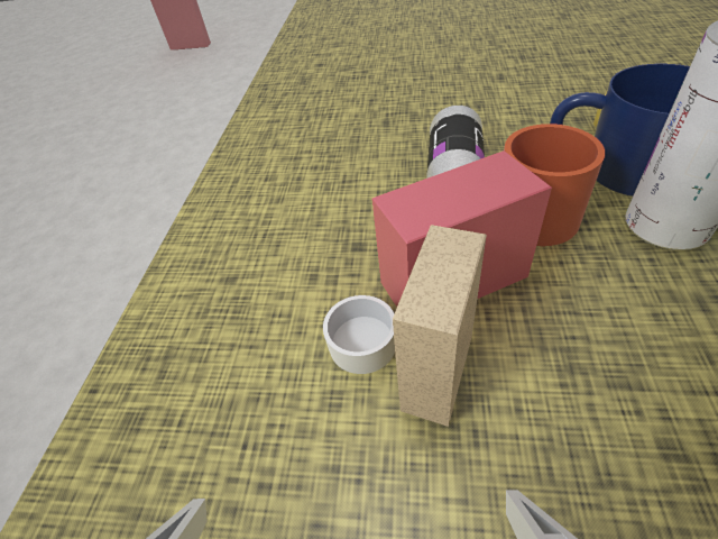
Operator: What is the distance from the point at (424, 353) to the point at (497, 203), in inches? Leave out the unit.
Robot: 3.8
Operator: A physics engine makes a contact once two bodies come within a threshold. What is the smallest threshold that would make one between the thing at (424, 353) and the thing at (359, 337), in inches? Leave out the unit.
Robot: 0.6
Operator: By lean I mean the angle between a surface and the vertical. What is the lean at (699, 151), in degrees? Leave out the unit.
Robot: 0
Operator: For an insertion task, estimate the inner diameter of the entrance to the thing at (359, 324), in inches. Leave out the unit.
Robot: 1.5
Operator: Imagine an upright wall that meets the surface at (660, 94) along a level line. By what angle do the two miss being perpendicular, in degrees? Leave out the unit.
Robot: 89
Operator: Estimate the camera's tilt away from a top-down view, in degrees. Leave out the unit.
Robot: 43
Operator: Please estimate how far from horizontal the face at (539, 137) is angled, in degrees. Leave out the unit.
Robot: 90
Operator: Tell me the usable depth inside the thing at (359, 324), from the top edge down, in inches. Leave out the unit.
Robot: 0.7
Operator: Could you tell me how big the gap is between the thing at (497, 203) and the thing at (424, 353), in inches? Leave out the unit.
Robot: 0.2
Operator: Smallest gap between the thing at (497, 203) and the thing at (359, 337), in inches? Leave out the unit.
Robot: 0.4
